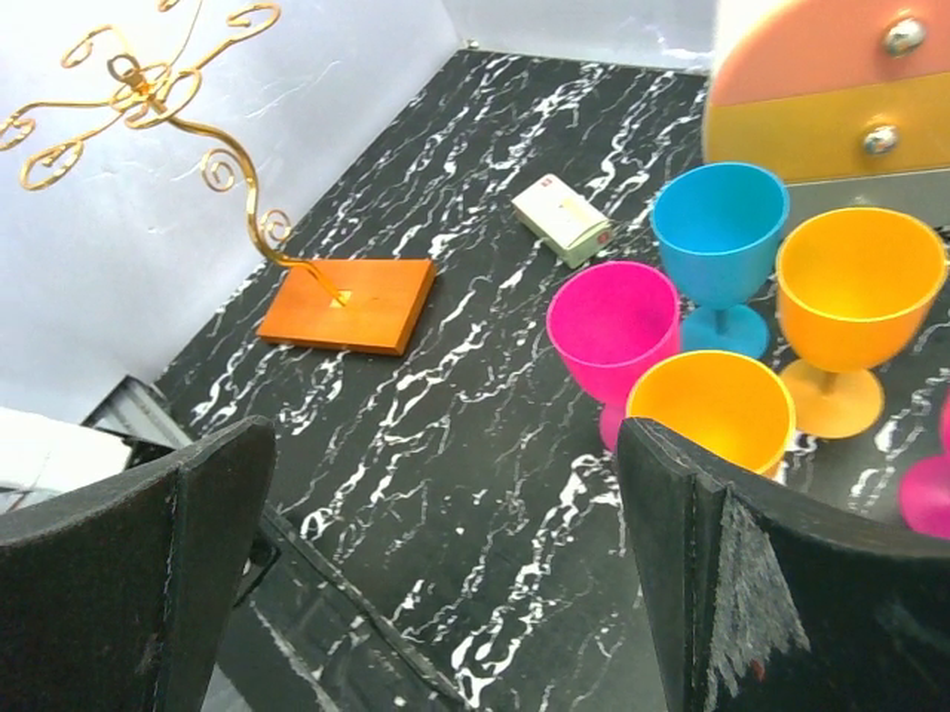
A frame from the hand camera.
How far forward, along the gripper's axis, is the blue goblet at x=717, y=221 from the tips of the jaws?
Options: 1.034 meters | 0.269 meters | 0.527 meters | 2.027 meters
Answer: 0.269 meters
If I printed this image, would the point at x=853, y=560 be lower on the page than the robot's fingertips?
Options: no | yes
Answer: yes
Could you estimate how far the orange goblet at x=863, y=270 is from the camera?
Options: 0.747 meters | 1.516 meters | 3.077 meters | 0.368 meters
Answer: 0.368 meters
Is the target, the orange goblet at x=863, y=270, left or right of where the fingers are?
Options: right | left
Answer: right
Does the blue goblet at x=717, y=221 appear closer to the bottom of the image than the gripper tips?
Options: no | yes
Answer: no
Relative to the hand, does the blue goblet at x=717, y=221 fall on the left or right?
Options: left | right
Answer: right
